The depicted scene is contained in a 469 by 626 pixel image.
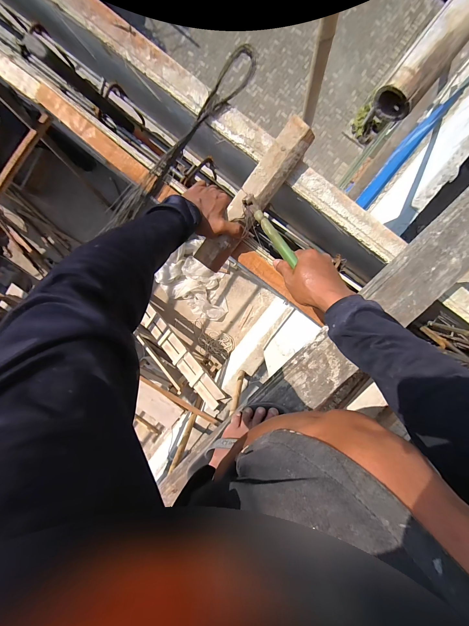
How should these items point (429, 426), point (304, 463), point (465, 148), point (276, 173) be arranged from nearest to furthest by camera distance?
1. point (304, 463)
2. point (429, 426)
3. point (276, 173)
4. point (465, 148)

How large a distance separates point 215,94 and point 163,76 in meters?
0.10

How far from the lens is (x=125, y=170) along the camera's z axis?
479 millimetres

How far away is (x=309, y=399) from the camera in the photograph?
479 millimetres

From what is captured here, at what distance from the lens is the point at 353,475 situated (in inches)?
5.53

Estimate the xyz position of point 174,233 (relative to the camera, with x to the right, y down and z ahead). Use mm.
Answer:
(-92, -123, 374)

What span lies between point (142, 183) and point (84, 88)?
187mm

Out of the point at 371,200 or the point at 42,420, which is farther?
the point at 371,200

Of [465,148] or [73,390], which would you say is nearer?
[73,390]

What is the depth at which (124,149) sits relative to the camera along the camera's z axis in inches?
18.53

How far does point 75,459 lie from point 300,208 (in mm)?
655

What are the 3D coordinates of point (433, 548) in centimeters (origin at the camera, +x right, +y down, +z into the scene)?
(9.4, 11.1, 11.4)

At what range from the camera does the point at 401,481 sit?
135mm

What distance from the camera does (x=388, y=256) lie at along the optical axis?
1.558ft

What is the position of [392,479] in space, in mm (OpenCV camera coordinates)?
(88, 93, 135)

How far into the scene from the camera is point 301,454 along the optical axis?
167mm

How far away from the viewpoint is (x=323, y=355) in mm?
467

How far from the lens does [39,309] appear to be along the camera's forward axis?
0.686 ft

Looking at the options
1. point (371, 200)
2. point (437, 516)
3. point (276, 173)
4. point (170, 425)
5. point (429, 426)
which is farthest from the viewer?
point (170, 425)

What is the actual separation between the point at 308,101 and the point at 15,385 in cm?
158.8

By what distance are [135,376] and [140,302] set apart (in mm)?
113

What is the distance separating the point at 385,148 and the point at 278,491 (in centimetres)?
274.2

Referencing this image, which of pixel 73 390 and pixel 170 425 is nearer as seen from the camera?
pixel 73 390
